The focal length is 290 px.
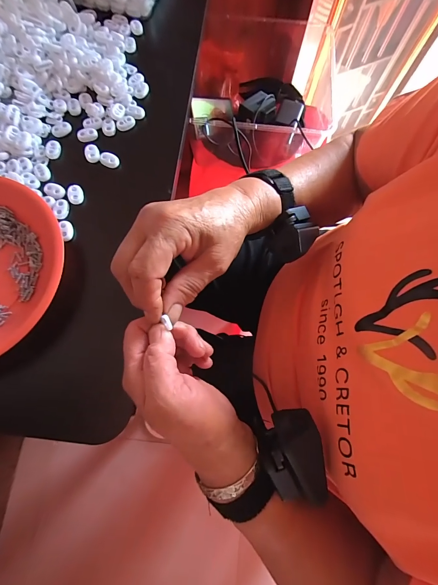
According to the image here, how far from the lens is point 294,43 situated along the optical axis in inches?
28.01

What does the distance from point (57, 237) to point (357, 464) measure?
0.314 m

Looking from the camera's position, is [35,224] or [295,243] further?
[35,224]

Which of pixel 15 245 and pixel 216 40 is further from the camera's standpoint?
pixel 216 40

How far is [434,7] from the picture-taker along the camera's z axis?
728mm

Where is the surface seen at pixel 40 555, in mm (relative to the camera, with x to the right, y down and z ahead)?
(-533, 783, 853)

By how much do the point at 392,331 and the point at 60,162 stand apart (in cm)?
36.8

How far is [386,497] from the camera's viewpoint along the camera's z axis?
0.536 feet

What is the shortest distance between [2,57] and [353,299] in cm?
44.9

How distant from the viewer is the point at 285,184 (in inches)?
10.61

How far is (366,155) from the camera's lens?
26.4 centimetres

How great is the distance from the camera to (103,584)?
0.873 m

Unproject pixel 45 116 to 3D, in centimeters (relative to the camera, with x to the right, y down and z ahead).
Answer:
(-20.4, -20.6, 33.6)

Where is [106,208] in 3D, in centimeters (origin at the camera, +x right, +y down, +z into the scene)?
(-13.6, -10.2, 34.6)

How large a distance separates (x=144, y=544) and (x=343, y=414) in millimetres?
1085

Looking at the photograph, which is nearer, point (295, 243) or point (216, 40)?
point (295, 243)

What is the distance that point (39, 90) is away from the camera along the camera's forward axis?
338mm

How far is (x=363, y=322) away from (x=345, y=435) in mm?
76

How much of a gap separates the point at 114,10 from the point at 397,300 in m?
0.504

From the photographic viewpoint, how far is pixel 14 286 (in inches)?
11.01

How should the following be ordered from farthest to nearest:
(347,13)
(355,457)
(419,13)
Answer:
(419,13) > (347,13) > (355,457)

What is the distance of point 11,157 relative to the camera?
317 millimetres

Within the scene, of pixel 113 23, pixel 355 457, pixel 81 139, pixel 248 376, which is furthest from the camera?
pixel 248 376
